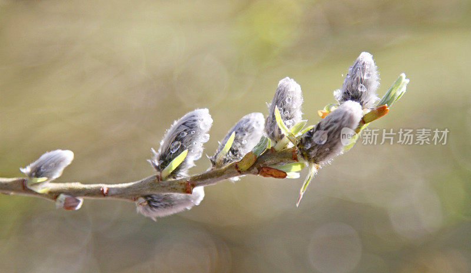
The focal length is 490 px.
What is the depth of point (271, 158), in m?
0.13
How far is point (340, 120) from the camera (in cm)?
11.7
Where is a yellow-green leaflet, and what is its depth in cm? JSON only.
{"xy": [307, 181], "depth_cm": 12.9}
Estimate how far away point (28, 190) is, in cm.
14.4
